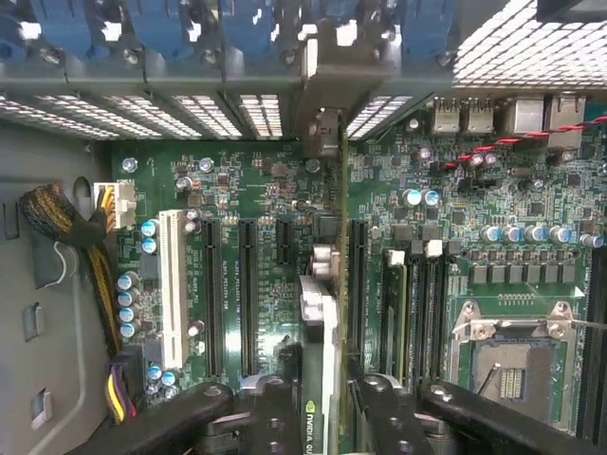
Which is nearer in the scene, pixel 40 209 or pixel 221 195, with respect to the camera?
pixel 40 209

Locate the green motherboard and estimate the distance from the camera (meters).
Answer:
(257, 190), 0.208 meters

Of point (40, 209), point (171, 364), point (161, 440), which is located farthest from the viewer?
point (171, 364)

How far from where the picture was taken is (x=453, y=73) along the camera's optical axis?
0.326 ft

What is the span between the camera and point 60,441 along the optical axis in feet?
0.552

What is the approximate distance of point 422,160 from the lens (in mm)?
207

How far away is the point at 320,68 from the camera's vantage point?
0.096 meters

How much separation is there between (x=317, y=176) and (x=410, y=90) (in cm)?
10.5

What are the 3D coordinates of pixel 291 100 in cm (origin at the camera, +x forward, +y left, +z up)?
(12.0, 0.3, 4.2)

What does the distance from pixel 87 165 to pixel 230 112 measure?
10.3 centimetres

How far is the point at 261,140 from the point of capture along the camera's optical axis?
205 mm

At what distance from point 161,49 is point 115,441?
89mm

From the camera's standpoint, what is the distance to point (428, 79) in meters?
0.099

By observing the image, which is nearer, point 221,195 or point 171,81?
point 171,81

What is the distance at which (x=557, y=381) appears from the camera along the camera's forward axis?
0.224 metres

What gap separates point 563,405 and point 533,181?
0.139 m

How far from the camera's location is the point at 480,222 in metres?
0.213

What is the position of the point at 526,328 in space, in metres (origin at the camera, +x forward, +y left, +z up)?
(0.219, -0.133, -0.057)
